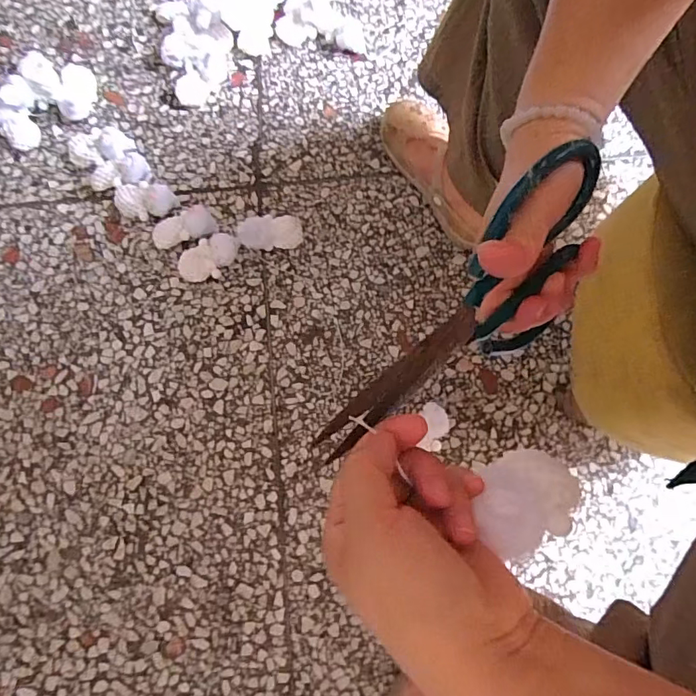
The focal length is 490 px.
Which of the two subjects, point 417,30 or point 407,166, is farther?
point 417,30

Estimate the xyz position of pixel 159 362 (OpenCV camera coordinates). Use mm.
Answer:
(-248, 19, 643)

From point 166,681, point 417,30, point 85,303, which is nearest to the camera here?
point 166,681

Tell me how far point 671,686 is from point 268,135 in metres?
0.742

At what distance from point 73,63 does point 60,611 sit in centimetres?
76.7

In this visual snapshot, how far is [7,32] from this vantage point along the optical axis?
0.761 meters

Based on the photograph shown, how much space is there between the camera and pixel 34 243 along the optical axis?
2.237 ft

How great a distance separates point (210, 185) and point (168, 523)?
46.2 cm

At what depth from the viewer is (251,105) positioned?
0.742 m

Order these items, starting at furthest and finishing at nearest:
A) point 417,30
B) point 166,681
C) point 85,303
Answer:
1. point 417,30
2. point 85,303
3. point 166,681

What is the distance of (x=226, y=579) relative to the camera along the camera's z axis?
58.4cm

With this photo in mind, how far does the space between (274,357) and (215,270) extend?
0.142 metres

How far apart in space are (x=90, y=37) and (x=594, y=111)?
81.3 centimetres

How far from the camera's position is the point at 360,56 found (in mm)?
764

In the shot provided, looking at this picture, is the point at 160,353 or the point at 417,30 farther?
the point at 417,30

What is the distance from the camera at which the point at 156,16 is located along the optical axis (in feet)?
2.509

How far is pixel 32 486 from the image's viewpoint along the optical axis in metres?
0.604

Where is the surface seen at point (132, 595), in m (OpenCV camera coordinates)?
(-0.255, 0.293, 0.580)

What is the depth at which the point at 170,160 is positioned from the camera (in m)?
0.713

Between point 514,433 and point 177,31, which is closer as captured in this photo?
point 514,433

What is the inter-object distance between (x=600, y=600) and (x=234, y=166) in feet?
2.442

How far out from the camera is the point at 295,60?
76.0cm

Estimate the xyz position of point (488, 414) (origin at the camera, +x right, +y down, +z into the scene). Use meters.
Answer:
(0.181, 0.086, 0.633)
